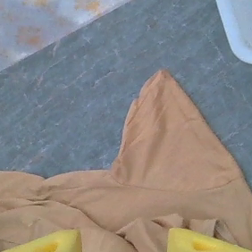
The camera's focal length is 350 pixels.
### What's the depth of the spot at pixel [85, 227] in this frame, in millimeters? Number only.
437

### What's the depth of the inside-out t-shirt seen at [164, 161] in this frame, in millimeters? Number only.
451

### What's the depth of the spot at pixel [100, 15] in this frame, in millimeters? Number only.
652

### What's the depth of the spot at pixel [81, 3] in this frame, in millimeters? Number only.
634

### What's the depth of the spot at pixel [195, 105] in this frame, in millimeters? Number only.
464

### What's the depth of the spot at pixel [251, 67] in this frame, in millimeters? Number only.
448

